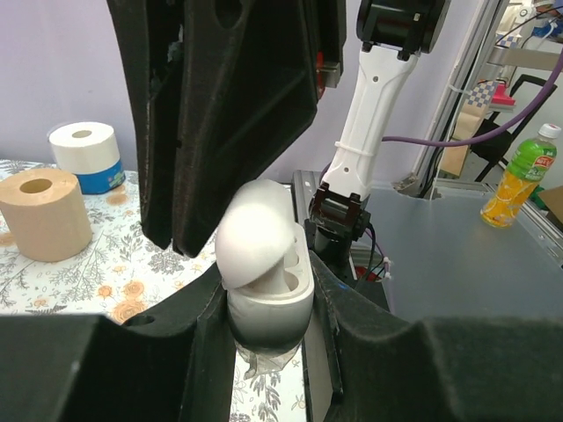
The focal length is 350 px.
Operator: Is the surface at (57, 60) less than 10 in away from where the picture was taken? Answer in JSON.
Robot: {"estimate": false}
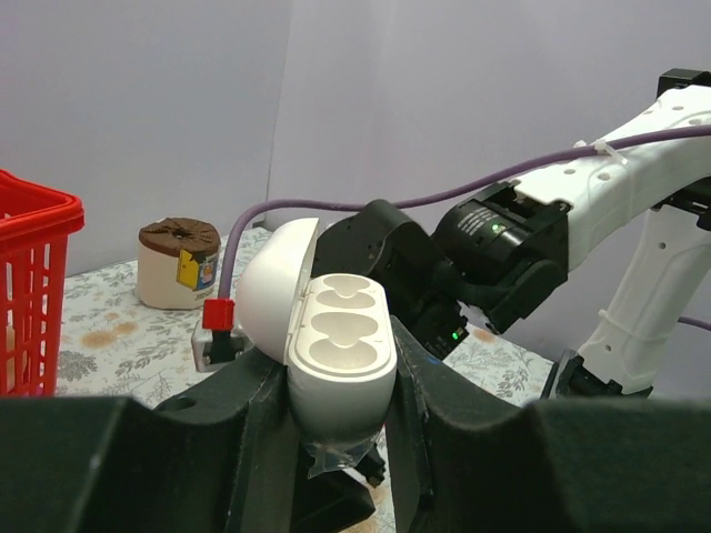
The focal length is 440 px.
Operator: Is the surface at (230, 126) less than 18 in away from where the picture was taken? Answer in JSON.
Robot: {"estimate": false}
